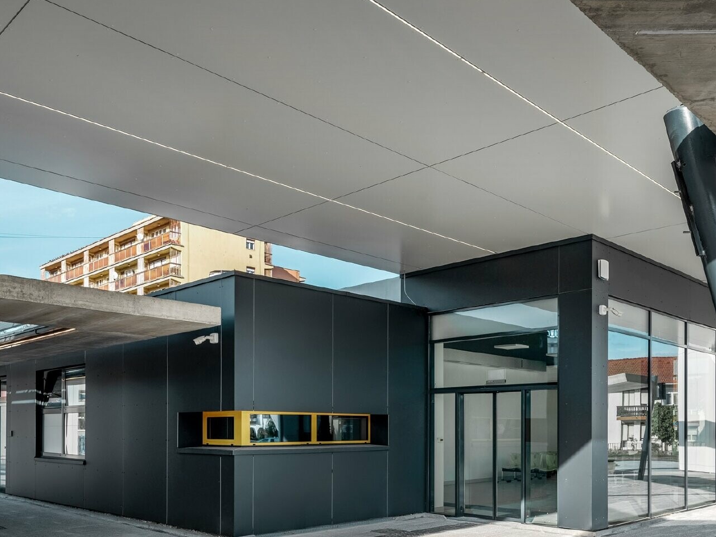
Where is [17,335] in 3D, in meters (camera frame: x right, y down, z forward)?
(-5.01, 0.98, 11.76)

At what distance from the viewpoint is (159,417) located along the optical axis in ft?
37.4

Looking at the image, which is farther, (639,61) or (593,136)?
(593,136)

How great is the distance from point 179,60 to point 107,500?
8.73 meters

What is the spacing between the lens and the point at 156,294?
11991mm

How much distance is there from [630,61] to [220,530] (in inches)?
287

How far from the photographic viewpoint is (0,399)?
16.5m

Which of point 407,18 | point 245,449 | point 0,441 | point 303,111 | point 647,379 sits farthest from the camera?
point 0,441

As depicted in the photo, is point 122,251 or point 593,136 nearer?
point 593,136

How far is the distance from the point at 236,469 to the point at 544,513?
4.41 m

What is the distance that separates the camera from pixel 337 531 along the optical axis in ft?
34.8

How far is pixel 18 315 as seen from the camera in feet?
30.4

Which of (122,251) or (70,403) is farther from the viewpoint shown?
(122,251)

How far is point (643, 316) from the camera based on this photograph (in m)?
12.4

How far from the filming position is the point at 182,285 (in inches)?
433

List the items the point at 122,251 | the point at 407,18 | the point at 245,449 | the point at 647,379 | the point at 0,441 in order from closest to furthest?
the point at 407,18
the point at 245,449
the point at 647,379
the point at 0,441
the point at 122,251

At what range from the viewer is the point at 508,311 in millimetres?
12031

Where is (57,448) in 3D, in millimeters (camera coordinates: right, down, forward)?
(-5342, 3204, 14182)

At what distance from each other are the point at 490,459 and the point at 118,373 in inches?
232

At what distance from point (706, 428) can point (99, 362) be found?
10.5 m

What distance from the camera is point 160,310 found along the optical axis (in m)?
9.37

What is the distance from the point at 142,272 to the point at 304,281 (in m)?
63.4

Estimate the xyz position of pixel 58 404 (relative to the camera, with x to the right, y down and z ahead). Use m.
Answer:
(-5.33, 2.42, 14.23)
